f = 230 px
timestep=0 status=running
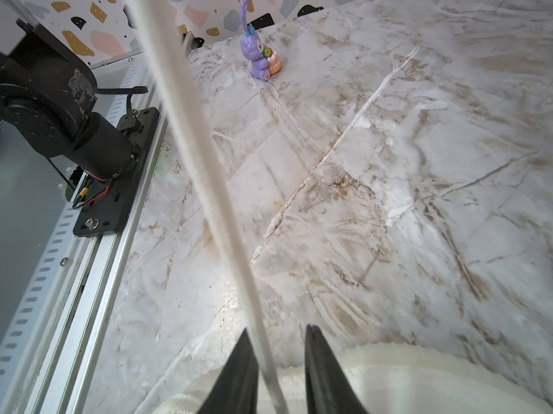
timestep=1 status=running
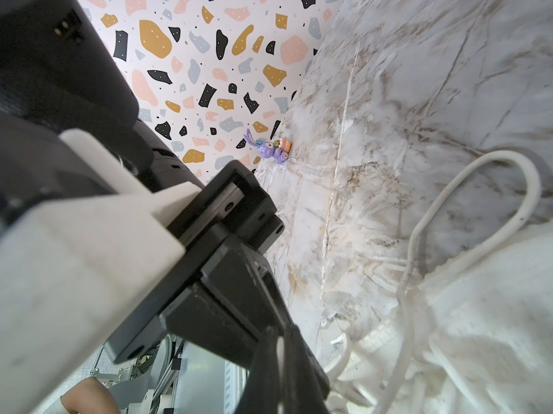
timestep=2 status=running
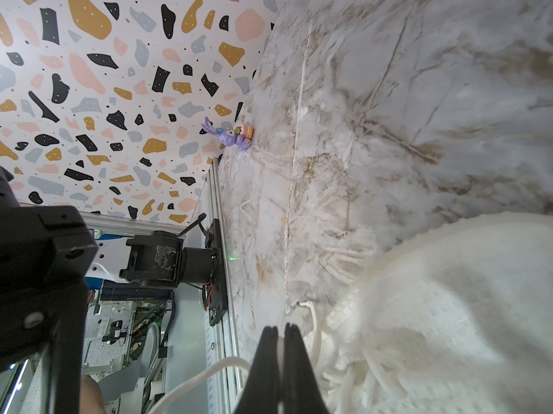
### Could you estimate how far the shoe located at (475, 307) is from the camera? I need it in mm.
96 millimeters

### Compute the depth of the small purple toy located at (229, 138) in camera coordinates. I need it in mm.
426 millimeters

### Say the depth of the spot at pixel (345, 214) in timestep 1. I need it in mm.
258 millimeters

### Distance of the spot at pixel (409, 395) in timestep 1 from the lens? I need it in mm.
105 millimeters

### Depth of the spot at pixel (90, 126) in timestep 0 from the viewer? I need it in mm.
275 millimeters

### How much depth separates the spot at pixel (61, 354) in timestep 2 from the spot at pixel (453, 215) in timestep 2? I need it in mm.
22 millimeters

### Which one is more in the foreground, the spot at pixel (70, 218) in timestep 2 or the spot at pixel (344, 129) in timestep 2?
the spot at pixel (70, 218) in timestep 2

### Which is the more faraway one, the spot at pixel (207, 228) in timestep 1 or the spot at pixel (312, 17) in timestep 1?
the spot at pixel (312, 17) in timestep 1

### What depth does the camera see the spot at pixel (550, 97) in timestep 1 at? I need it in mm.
130 millimeters

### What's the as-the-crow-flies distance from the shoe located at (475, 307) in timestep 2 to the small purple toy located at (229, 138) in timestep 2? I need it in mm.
403 millimeters

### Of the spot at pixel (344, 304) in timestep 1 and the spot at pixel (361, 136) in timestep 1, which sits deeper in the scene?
the spot at pixel (361, 136) in timestep 1

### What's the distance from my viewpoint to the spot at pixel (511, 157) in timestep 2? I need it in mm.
117 millimeters

